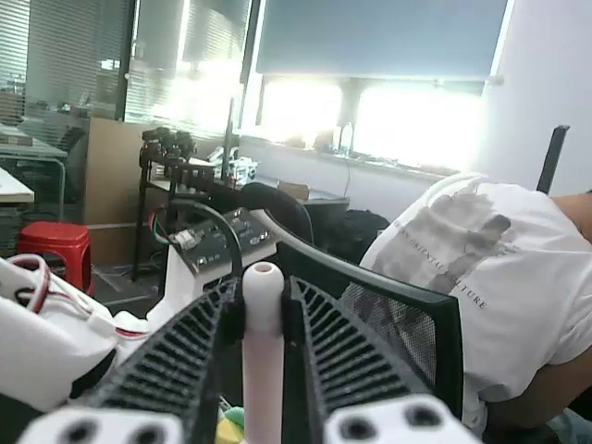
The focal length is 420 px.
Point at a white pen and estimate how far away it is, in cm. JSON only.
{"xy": [261, 315], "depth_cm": 12.7}
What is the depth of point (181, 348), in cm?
9.5
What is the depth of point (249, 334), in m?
0.130
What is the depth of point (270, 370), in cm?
13.5
